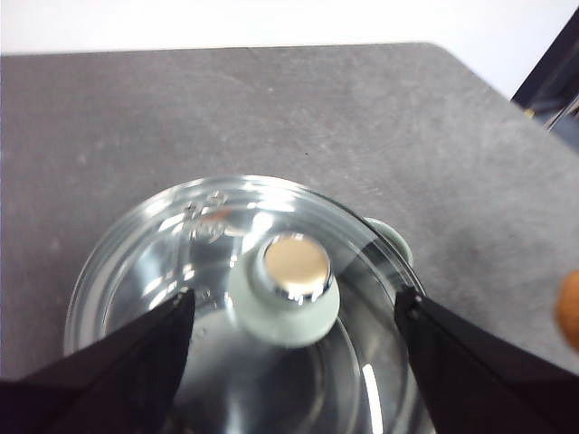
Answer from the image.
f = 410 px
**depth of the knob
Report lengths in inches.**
8.8 in

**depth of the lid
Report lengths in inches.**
9.8 in

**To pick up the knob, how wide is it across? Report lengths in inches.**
2.4 in

